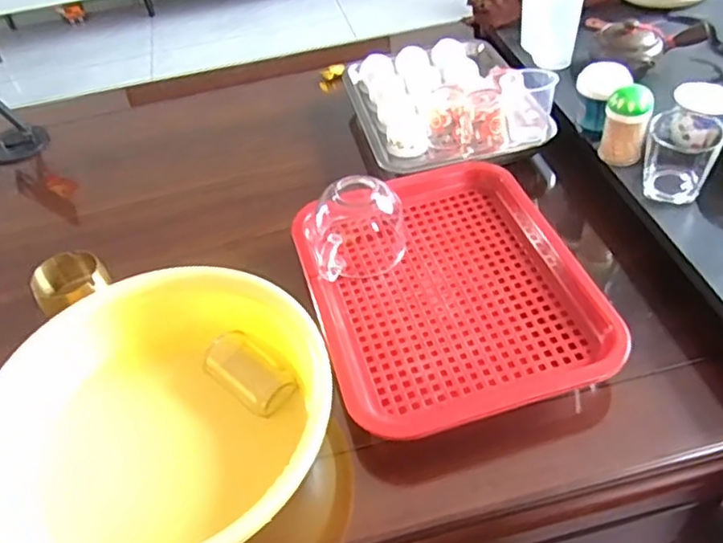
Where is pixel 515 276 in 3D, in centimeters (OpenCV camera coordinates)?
(16.3, 0.6, 67.1)

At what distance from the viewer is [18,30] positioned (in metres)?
2.36

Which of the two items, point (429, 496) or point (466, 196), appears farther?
point (466, 196)

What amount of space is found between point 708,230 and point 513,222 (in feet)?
0.65

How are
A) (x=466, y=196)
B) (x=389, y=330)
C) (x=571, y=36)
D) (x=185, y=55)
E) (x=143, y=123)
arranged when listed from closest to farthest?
(x=389, y=330)
(x=466, y=196)
(x=571, y=36)
(x=143, y=123)
(x=185, y=55)

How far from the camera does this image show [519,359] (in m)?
0.60

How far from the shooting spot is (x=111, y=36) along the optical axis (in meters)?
2.33

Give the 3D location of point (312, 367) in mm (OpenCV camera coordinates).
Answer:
(-43, 84, 553)

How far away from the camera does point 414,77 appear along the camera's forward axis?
900 mm

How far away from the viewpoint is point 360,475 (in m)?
0.65

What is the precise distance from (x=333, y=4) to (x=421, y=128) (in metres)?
1.74

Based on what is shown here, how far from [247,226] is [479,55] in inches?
17.34

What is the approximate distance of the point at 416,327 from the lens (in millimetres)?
639

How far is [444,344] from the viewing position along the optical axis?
0.62 m

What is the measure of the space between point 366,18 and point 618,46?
1544mm

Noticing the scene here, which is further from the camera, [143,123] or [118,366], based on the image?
[143,123]

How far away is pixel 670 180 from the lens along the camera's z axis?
710 millimetres

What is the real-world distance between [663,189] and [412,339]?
13.25 inches

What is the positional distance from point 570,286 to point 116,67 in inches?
79.68

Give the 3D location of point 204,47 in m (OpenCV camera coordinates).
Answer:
(-0.563, -0.802, 2.272)

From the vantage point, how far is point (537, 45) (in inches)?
35.74

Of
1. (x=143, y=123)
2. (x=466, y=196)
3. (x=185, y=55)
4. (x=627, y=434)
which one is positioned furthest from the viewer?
(x=185, y=55)

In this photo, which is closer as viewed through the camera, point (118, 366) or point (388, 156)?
point (118, 366)
